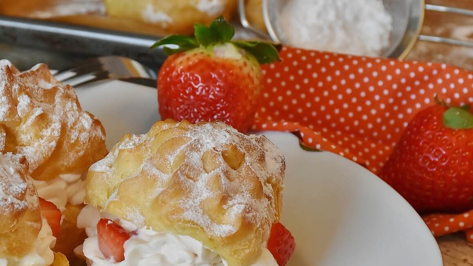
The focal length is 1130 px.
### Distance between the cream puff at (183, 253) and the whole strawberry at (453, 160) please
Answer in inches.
6.2

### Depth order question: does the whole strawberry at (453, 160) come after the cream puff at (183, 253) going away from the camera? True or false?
true

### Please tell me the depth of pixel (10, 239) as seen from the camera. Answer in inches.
14.0

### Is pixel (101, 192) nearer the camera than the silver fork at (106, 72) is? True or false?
true

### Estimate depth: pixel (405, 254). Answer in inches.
16.2

